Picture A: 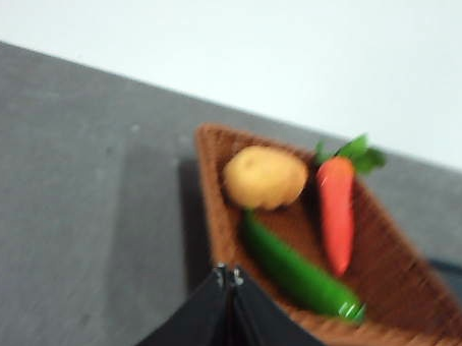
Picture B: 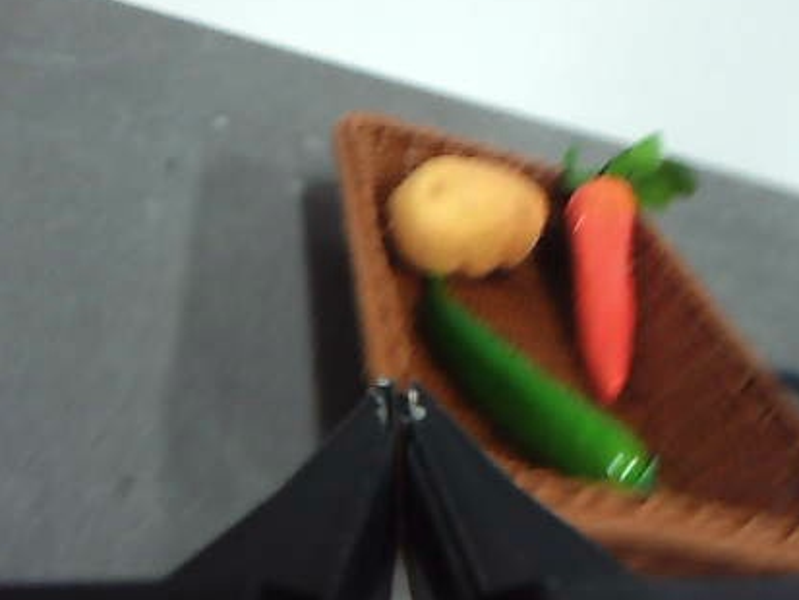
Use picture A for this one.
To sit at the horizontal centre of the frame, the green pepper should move left.
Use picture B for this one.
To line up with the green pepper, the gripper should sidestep right.
